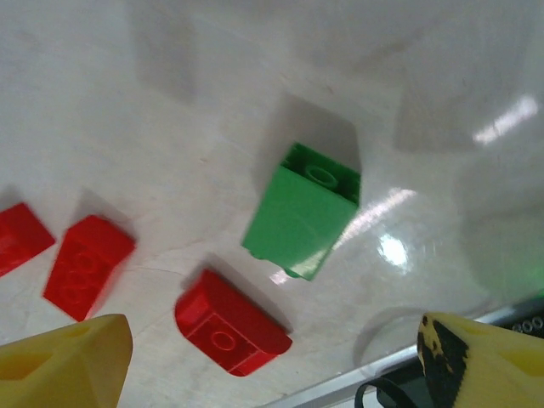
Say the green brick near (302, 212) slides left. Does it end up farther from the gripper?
no
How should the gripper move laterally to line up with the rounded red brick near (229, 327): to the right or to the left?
left
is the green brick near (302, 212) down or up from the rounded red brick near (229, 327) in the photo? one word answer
up
